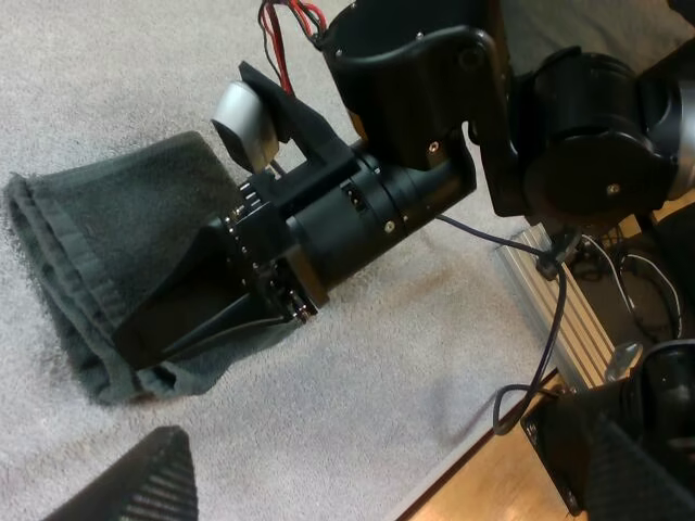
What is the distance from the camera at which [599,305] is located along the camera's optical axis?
44.06 inches

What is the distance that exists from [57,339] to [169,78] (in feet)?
0.71

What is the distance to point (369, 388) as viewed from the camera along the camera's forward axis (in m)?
0.49

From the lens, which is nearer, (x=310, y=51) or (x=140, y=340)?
(x=140, y=340)

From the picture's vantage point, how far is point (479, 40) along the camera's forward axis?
0.24 meters

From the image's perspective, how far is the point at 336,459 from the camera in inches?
17.66

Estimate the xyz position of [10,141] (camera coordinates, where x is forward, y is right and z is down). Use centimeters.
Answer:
(39.9, -21.0, -7.9)

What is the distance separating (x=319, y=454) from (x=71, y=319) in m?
0.18

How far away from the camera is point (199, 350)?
315 millimetres

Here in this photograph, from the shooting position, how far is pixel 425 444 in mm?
500

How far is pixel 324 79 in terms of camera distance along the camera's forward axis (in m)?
0.59

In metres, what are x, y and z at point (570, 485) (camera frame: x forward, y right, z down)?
(0.563, 0.177, 0.180)

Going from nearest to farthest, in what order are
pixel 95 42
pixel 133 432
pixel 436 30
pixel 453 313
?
pixel 436 30, pixel 133 432, pixel 95 42, pixel 453 313

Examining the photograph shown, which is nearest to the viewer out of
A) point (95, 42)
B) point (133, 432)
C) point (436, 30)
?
point (436, 30)

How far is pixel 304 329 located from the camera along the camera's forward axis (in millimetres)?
473

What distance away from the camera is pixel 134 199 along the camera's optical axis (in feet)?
1.41

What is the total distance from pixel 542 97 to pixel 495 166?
0.112ft

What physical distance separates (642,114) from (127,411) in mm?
305

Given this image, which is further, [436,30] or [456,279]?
[456,279]

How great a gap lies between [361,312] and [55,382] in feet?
0.74

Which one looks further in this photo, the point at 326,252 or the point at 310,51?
the point at 310,51

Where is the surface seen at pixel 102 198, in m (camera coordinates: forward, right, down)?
(0.418, -0.162, -0.047)

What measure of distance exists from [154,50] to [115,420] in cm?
27.4
